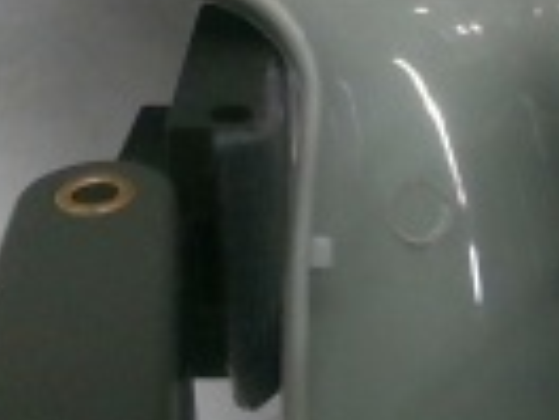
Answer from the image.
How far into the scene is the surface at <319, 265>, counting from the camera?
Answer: 8.7 cm
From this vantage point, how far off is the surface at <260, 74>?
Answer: 8.7 cm
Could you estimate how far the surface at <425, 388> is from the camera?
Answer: 8.4 cm
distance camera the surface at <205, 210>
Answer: 8.0 cm
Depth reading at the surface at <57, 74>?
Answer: 14.0 cm
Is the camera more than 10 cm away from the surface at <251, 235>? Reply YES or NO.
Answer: NO
